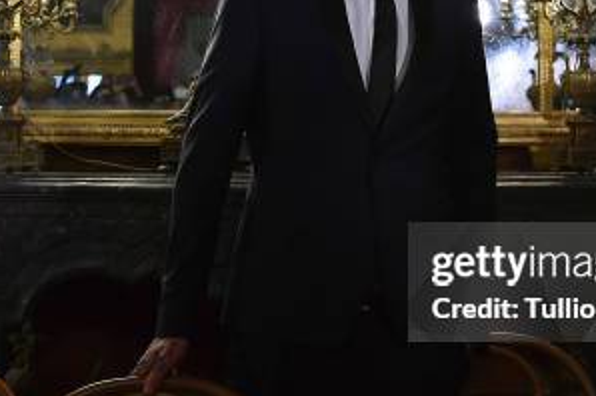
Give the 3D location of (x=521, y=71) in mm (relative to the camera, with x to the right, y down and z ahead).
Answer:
(676, -386, 2717)

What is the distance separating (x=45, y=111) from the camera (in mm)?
2650

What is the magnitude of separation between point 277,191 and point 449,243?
0.98ft

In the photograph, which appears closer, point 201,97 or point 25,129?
point 201,97

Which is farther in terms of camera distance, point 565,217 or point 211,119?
point 565,217

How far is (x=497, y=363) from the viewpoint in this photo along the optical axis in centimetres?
293

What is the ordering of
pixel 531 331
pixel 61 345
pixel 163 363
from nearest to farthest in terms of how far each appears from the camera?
pixel 163 363, pixel 531 331, pixel 61 345

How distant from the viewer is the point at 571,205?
7.69 ft

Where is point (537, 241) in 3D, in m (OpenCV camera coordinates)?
(0.62, 0.11, 2.35)

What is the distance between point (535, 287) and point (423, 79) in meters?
1.19

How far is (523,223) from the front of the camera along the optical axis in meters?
2.34

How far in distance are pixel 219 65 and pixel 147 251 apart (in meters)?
1.03

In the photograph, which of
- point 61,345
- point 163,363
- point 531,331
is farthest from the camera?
point 61,345

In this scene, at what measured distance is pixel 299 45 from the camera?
136 centimetres

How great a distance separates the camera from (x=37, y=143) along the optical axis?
8.26ft

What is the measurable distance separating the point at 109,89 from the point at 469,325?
4.82 ft

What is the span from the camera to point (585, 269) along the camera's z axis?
2.40 metres

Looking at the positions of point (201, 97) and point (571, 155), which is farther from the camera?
point (571, 155)

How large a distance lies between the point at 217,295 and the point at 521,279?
2.58 ft

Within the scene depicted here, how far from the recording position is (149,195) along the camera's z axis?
7.55 ft

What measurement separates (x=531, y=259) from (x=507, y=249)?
0.08 metres

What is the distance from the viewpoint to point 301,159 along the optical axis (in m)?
1.34

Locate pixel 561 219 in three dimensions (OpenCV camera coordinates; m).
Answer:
(0.68, 0.05, 2.34)
